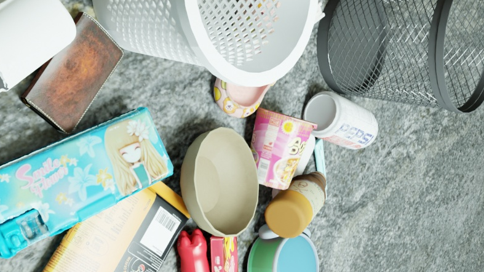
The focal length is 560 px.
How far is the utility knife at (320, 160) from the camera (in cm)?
101.7
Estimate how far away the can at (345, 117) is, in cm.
97.7
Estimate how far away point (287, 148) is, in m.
0.81
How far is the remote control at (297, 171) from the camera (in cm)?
95.9
